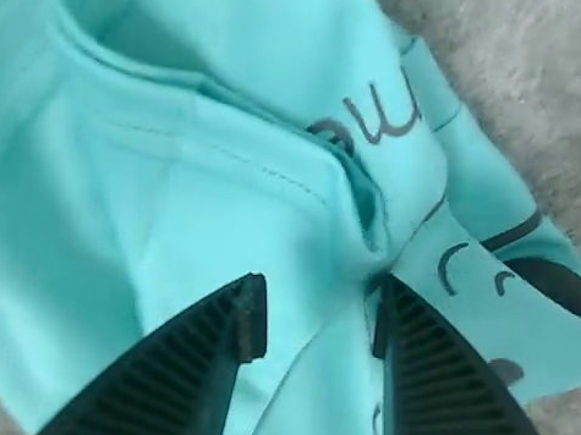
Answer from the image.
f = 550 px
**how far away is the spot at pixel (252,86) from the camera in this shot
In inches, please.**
about 5.0 in

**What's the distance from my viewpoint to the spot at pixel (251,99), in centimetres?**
about 12.9 cm

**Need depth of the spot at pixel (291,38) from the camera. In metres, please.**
about 0.123 m

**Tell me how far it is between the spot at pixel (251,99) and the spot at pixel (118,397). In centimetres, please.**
about 7.1 cm

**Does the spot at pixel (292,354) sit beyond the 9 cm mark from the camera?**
yes

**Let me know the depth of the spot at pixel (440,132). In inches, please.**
about 5.3 in

